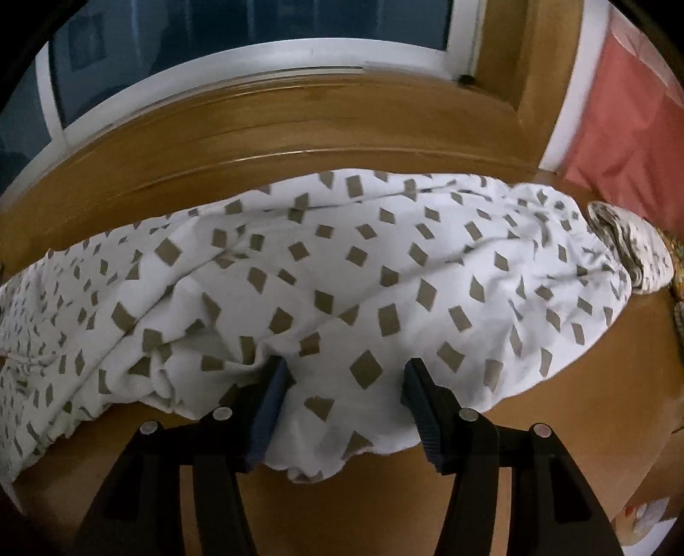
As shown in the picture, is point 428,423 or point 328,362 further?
point 328,362

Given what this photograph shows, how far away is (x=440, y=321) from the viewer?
0.133 meters

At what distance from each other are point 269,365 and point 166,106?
30.2 cm

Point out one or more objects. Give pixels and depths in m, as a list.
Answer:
- diamond-print white cloth [364,281]: 0.146 m

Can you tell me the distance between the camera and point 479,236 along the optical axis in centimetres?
16.9

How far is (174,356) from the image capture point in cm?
10.9

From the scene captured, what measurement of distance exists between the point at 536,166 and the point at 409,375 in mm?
443

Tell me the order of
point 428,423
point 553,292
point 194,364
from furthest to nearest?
point 553,292
point 194,364
point 428,423

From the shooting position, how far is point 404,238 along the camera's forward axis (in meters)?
0.164

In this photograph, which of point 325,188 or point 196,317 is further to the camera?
point 325,188

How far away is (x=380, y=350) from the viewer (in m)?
0.123

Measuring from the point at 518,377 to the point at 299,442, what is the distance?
0.124 meters

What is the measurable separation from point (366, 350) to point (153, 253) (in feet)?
0.412

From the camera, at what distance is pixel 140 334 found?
105mm

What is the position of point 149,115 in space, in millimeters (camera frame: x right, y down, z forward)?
(-222, -201, 189)

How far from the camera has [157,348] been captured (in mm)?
108

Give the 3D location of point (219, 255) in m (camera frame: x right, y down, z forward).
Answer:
(-0.074, -0.021, 0.145)

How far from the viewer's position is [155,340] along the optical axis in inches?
4.22
